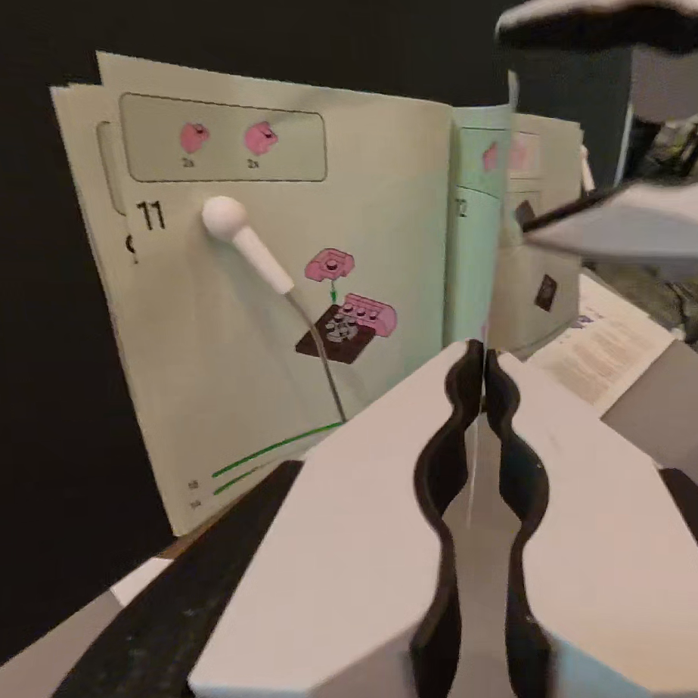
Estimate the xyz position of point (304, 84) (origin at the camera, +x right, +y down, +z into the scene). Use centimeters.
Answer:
(-0.8, -6.8, 17.5)

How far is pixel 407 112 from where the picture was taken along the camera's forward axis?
19.9 centimetres

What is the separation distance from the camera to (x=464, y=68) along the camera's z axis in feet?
0.75

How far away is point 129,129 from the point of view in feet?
0.48

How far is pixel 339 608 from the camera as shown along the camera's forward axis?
7.3 cm

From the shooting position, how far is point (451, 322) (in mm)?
239

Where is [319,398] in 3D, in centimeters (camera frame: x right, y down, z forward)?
(-0.6, 1.6, 19.4)

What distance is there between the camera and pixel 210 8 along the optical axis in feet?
0.50

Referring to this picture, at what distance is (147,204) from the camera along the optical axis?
151mm

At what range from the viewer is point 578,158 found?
319mm

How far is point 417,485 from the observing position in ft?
0.30
